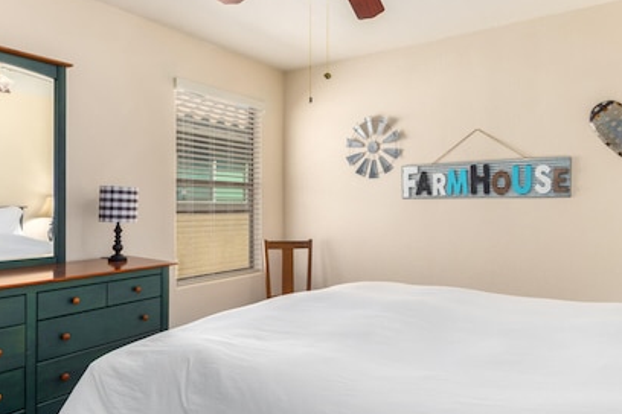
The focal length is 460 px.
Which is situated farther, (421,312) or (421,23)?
(421,23)

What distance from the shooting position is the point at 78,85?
2994mm

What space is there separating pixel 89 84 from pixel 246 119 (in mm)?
1485

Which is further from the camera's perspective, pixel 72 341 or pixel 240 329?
pixel 72 341

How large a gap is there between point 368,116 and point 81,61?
7.25 feet

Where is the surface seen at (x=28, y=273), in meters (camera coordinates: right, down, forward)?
(-1.45, 0.34, 2.47)

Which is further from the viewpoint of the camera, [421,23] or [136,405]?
[421,23]

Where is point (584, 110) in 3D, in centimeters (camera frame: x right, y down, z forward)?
(188, -66, 306)

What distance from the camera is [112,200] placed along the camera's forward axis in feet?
9.45

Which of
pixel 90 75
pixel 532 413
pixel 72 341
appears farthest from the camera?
pixel 90 75

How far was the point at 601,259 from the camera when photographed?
3.00 metres

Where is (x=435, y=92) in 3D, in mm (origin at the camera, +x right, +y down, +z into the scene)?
(1017, -937, 3706)

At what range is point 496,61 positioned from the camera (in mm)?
3412

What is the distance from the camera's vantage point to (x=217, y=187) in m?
4.04

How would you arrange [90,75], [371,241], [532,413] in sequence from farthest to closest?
[371,241] → [90,75] → [532,413]

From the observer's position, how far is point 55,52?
2900 millimetres

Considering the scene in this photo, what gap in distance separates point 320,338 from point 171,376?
1.56ft

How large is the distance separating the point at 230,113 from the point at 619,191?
10.1 feet

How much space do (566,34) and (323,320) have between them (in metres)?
2.73

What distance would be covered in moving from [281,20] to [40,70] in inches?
61.6

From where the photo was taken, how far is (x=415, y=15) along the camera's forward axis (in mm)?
3213

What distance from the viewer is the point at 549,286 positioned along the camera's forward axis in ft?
10.5

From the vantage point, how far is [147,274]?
2778 mm
